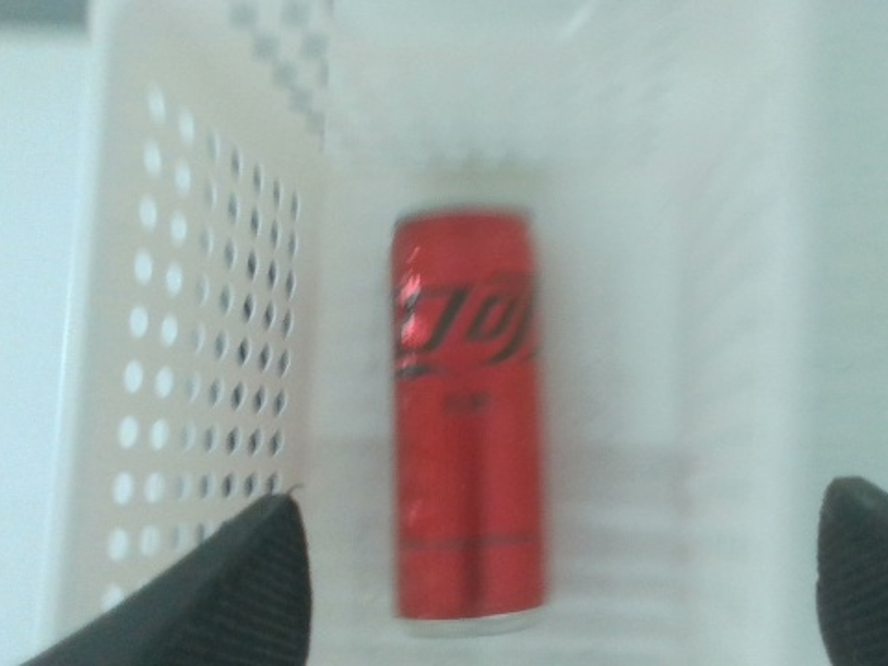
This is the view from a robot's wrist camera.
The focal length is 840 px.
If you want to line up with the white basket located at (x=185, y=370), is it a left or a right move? Left.
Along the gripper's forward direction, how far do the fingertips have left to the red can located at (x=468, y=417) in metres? Roughly 0.137 metres.
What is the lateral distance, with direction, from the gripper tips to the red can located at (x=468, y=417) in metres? Left 0.025 metres.
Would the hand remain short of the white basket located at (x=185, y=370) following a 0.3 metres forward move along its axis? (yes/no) No.
